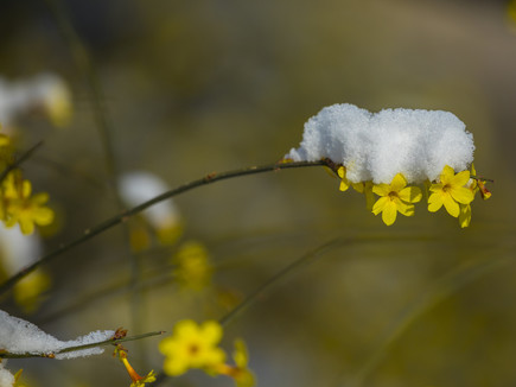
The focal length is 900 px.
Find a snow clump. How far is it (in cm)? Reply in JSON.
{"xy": [387, 144], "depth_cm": 37.6}
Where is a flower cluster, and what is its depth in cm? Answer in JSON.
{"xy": [412, 195], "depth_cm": 38.0}
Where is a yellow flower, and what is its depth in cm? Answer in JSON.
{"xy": [192, 347], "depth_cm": 36.6}
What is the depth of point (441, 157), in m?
0.375
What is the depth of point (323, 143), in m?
0.390
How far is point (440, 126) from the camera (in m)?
0.385
